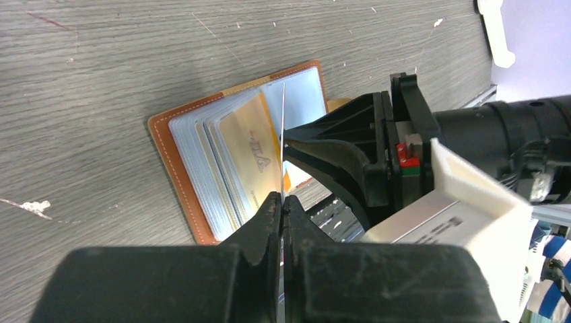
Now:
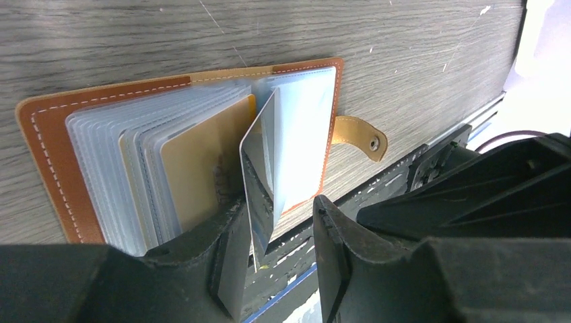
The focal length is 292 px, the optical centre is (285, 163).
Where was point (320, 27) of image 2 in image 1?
[303, 54]
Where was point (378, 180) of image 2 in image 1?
hidden
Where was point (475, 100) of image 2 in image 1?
[462, 94]
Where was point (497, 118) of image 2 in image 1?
hidden
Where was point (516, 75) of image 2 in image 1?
[500, 68]
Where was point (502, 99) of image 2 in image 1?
[495, 91]
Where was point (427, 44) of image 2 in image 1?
[392, 54]
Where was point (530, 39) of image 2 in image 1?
[497, 36]
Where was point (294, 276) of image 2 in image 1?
hidden
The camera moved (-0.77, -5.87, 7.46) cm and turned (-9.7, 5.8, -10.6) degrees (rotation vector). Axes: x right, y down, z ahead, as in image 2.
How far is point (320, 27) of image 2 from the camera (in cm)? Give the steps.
In image 1: (303, 54)
Lens distortion: small
With the camera's turn undone = (303, 54) rotated by (9.7, -5.8, 10.6) degrees = (300, -3)
Disparity in y = -3 - 27 = -30 px
Pixels from centre = -3 - 163 = -166 px
Depth = (focal length * move down - pixels from centre * move ahead) / disparity = (292 * (-5.87) - (-166) * 7.46) / (-30) = (-1714.04 - (-1238.36)) / (-30) = -475.68 / (-30) = 15.9 cm
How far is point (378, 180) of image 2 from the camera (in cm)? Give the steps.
In image 1: hidden, so can't triangulate
Depth by eye ≈ 31.3 cm
